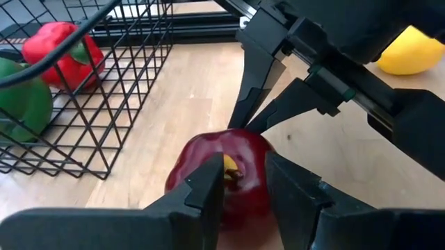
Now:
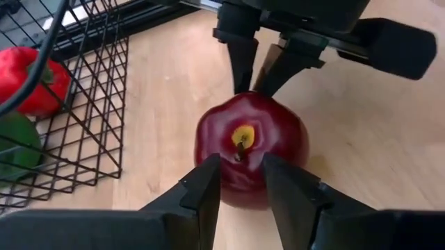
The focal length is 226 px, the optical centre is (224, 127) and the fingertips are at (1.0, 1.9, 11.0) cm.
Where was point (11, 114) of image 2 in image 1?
[35, 80]
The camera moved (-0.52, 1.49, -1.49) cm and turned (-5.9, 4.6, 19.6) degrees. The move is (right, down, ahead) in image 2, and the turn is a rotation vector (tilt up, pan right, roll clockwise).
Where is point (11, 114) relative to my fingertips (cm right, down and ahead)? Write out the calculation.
Match in image 1: (35, 80)
Lens distortion: small
Without the rotation = (35, 80) rotated by (5.9, -4.6, -19.6) degrees = (-10, 127)
Parallax in x = -10 - 11 = -21 px
Pixels from centre = -10 - 224 = -234 px
Depth = (focal length * move right - pixels from centre * move ahead) / parallax = (226 * (-0.52) - (-234) * (-1.49)) / (-21) = (-117.52 - 348.66) / (-21) = -466.18 / (-21) = 22.2 cm
Right of the camera ≈ -21.2 cm
Down from the camera ≈ -1.3 cm
Offset = (right, down, depth) - fingertips = (-21.2, -1.3, 22.2) - (1.0, 1.9, 11.0) = (-22.2, -3.2, 11.2) cm
Between the fingers? no
